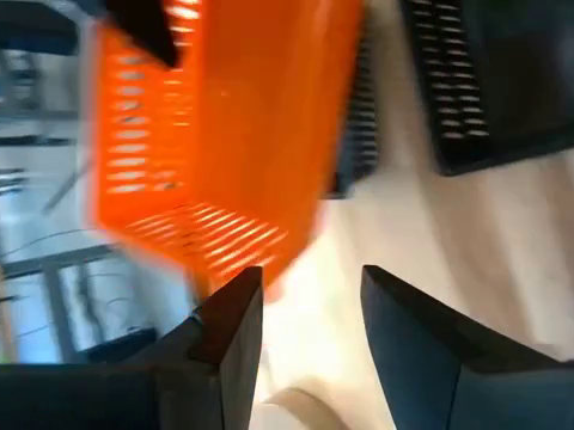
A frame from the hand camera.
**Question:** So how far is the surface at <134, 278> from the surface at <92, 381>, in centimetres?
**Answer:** 314.0 cm

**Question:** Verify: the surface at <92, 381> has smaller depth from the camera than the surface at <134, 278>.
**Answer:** yep

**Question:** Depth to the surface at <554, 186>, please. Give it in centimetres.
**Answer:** 21.6 cm

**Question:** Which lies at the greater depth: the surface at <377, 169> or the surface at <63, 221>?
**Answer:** the surface at <63, 221>

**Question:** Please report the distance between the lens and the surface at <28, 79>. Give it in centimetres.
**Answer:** 326.7 cm

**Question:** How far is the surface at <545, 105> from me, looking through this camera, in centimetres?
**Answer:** 21.2 cm

